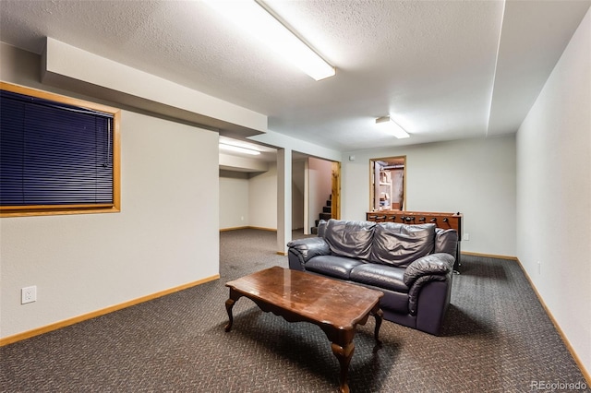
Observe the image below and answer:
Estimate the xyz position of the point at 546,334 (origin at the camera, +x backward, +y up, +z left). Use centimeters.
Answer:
(-212, -117, -213)

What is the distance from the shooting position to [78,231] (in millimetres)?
2383

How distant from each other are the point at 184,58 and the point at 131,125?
1.05m

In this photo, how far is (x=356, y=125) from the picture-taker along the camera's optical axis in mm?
4258

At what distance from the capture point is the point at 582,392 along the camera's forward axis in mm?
1505

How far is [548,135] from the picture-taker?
96.2 inches

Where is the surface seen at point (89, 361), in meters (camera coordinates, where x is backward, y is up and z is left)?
(-1.81, -1.20, 1.50)

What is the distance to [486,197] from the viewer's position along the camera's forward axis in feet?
16.3

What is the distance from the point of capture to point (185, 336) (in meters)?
2.12

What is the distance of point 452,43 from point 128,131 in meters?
3.19

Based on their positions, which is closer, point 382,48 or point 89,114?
point 382,48

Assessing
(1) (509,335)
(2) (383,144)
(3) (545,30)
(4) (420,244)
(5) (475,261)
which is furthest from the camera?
(2) (383,144)

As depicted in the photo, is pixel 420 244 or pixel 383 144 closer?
pixel 420 244

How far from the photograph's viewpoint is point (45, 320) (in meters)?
2.20

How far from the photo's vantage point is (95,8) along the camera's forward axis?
5.41 ft

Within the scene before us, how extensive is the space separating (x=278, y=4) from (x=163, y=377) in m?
2.54

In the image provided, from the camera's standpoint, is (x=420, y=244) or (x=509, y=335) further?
(x=420, y=244)

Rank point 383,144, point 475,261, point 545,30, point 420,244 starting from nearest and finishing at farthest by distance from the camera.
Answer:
point 545,30 → point 420,244 → point 475,261 → point 383,144

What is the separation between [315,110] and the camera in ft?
11.6

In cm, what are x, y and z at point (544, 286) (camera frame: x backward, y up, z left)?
(-261, -94, -260)

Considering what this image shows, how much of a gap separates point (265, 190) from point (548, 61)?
7.20 meters

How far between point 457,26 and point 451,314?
2539mm

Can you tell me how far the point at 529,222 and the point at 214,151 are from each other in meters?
4.39
